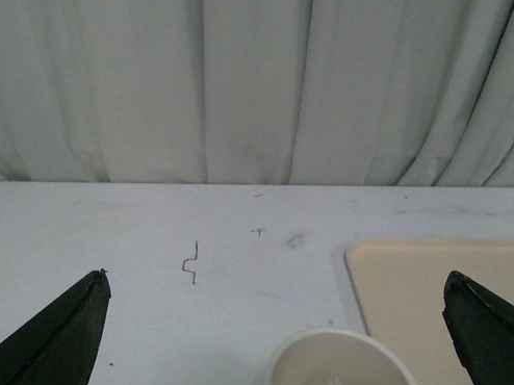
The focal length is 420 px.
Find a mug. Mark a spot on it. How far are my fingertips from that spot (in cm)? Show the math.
Where the fingertips would meet: pixel (267, 267), depth: about 10.2 cm
Mug: pixel (344, 380), depth: about 30.7 cm
Ahead = object depth - fingertip depth = 30.7 - 10.2 = 20.5 cm
Right of the fingertips: about 7.6 cm
Down from the fingertips: about 12.8 cm
Distance = sqrt(ahead^2 + right^2 + down^2) = sqrt(20.5^2 + 7.6^2 + 12.8^2) = 25.3 cm
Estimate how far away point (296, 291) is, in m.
0.432
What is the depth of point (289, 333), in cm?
38.7
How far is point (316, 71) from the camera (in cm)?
47.8
